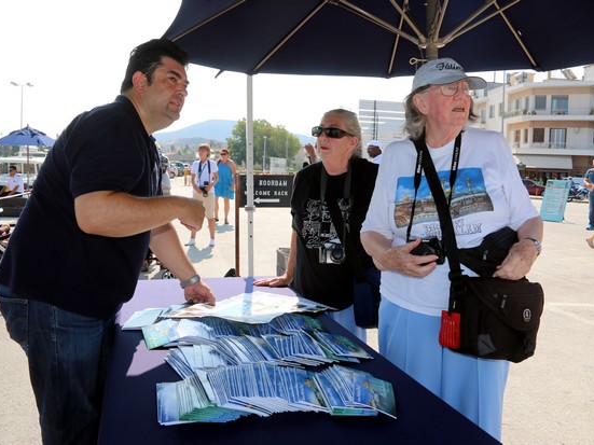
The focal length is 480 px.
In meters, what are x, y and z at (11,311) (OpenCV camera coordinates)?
(-1.03, 0.32, 1.75)

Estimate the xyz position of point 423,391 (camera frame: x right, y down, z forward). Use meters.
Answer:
(0.36, 0.49, 1.36)

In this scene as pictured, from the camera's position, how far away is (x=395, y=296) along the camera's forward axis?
2.07m

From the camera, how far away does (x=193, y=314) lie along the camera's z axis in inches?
83.3

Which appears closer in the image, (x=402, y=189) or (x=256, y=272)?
(x=402, y=189)

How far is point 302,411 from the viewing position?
123cm

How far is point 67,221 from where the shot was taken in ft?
5.52

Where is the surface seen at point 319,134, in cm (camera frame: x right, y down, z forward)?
(13, -52, 279)

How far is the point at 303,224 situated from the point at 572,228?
13998 millimetres

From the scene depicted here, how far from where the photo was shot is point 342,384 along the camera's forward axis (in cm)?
134

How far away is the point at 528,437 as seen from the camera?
2812mm

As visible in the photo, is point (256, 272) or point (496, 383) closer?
point (496, 383)

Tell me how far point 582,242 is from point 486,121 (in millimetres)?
54263

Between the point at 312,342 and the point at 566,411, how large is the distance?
242 centimetres

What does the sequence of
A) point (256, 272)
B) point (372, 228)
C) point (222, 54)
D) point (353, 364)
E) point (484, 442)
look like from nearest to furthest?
point (484, 442), point (353, 364), point (372, 228), point (222, 54), point (256, 272)

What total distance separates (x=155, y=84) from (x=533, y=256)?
1.59 m

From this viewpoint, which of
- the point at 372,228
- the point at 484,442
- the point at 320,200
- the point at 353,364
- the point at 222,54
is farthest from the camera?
the point at 222,54

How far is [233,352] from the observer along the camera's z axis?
62.3 inches

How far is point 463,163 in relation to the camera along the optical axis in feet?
6.45

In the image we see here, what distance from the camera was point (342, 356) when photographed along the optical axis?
1596mm

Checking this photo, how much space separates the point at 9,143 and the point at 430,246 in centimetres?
1768

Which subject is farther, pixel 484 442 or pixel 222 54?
pixel 222 54

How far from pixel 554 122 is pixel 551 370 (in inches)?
2209
